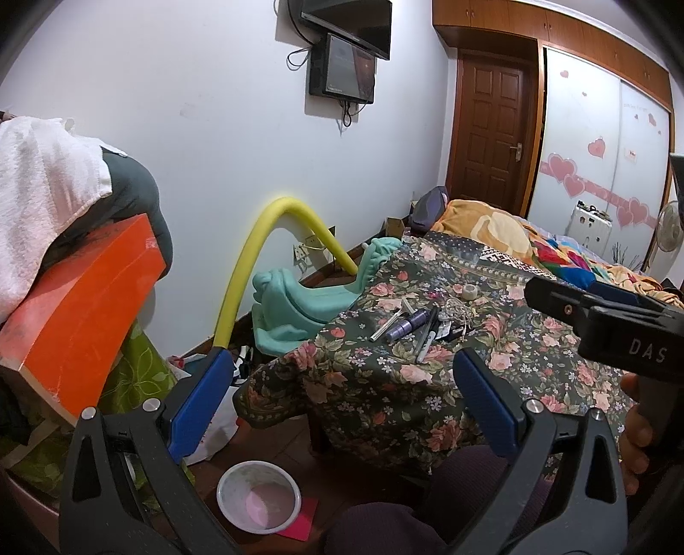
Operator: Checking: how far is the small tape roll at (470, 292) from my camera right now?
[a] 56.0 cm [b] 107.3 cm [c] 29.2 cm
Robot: a
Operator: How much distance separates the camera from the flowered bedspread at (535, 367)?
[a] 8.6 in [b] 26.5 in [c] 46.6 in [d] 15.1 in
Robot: d
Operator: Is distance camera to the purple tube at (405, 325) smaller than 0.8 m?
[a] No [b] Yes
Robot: b
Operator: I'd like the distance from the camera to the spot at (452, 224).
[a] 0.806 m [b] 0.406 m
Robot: a
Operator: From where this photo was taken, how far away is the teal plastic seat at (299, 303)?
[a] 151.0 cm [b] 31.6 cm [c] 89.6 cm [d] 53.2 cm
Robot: c
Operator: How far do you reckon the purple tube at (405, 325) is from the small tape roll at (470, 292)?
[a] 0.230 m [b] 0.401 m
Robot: a
